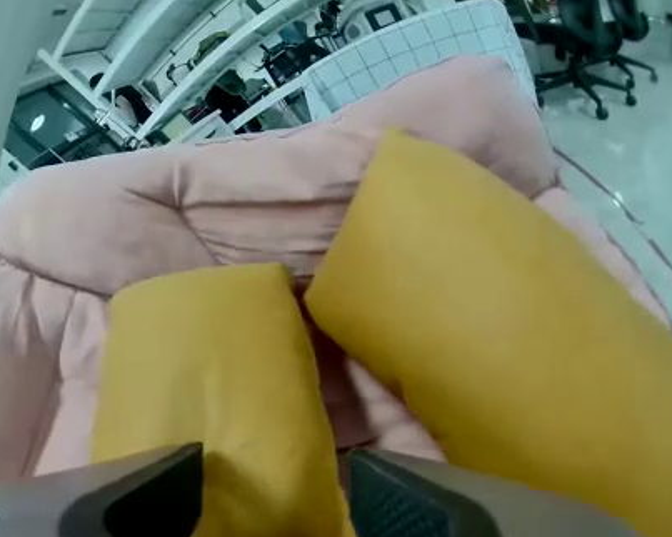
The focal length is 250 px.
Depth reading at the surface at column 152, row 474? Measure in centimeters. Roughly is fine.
The camera sees the surface at column 152, row 474 at a depth of 4 cm.
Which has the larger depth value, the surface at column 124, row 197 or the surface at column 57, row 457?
In this photo, of the surface at column 124, row 197 and the surface at column 57, row 457, the more distant one is the surface at column 124, row 197.
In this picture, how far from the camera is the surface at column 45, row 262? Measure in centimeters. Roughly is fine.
In camera coordinates, the surface at column 45, row 262 has a depth of 18 cm.
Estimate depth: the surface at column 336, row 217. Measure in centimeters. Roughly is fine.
From the lens, the surface at column 336, row 217 is about 25 cm away.
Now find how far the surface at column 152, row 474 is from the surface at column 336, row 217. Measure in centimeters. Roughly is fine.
Straight-line distance, the surface at column 336, row 217 to the surface at column 152, row 474: 23 cm.
